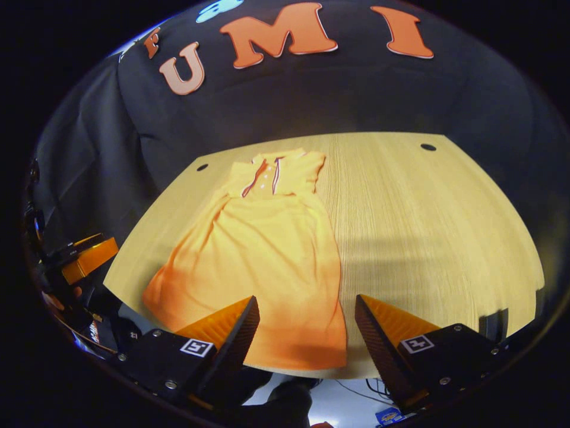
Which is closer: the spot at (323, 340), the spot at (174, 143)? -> The spot at (323, 340).
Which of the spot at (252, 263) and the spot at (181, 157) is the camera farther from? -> The spot at (181, 157).
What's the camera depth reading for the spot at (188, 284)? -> Approximately 27.5 cm.
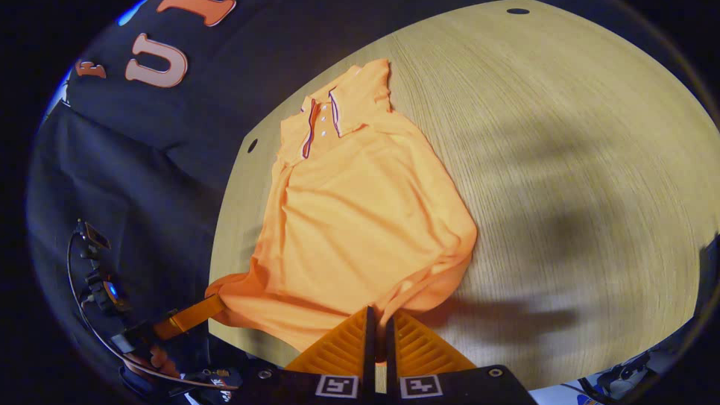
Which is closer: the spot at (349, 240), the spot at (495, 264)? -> The spot at (495, 264).
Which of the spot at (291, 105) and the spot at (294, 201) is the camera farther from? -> The spot at (291, 105).
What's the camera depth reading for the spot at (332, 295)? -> Approximately 23.1 cm.
